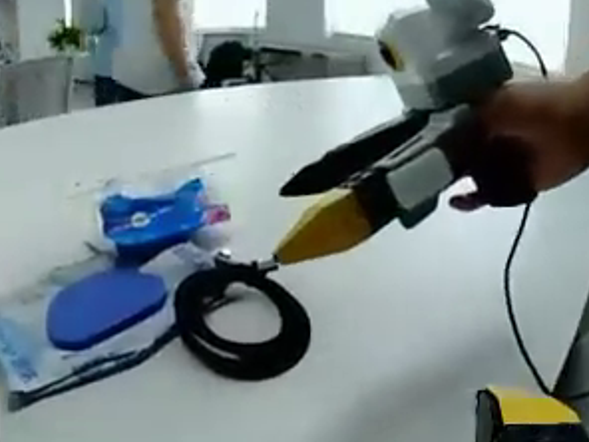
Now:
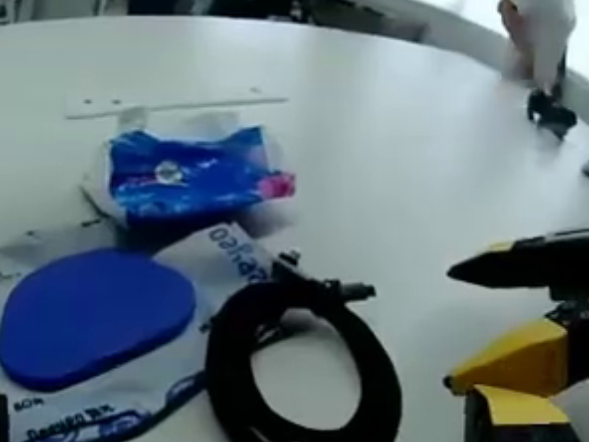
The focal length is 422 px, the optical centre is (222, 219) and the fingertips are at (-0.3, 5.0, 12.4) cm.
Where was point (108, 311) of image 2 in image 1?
[113, 301]
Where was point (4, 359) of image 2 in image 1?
[52, 336]
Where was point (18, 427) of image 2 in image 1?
[66, 367]
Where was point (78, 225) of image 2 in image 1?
[86, 260]
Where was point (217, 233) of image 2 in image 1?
[178, 250]
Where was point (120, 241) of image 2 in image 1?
[115, 265]
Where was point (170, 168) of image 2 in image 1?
[141, 216]
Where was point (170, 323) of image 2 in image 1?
[151, 302]
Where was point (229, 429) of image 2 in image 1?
[195, 349]
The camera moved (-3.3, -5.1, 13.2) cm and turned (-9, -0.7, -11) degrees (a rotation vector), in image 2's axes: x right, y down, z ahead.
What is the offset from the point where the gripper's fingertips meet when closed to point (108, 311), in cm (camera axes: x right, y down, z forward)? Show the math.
Same point in image 1: (113, 301)
Lens distortion: small
With the camera's turn undone = (113, 301) rotated by (9, 0.7, 11) degrees = (113, 213)
Disparity in y = 213 - 311 = -98 px
Pixels from centre = 213 - 219 = -6 px
Depth = (focal length × move down - pixels from centre × move ahead) / disparity = (422 × (-5.1) - (-6) × 13.2) / (-98) = (-2152.2 - (-79.2)) / (-98) = -2073 / (-98) = 21.2 cm
Right of the camera ≈ -6.0 cm
Down from the camera ≈ 4.8 cm
From the fingertips = (right, down, depth) - fingertips = (-6.0, 4.8, 21.2) - (-0.3, 5.0, 12.4) = (-5.7, -0.2, 8.8) cm
Would closing now pinch that exact spot? no
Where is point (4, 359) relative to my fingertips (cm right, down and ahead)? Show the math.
Same point in image 1: (52, 336)
Lens distortion: too large to triangulate
Depth ≈ 17.2 cm
Right of the camera ≈ -10.3 cm
Down from the camera ≈ 6.6 cm
From the fingertips = (right, down, depth) - fingertips = (-10.3, 6.6, 17.2) - (-0.3, 5.0, 12.4) = (-10.0, 1.6, 4.8) cm
Would closing now pinch that exact spot? no
